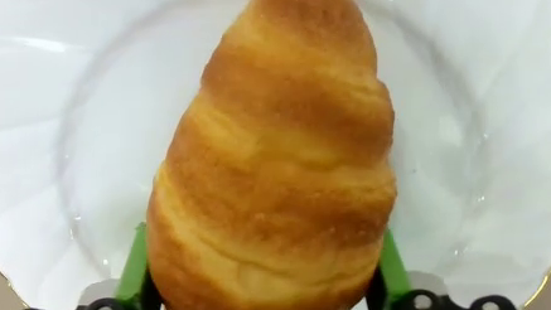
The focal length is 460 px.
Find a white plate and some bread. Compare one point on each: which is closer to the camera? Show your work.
White plate: pixel (28, 58), depth ≈ 12.5 cm
Bread: pixel (272, 172), depth ≈ 9.4 cm
Compare the depths: 9.4 < 12.5
Answer: bread
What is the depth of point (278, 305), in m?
0.097
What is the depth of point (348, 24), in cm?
9.5
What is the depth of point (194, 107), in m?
0.102
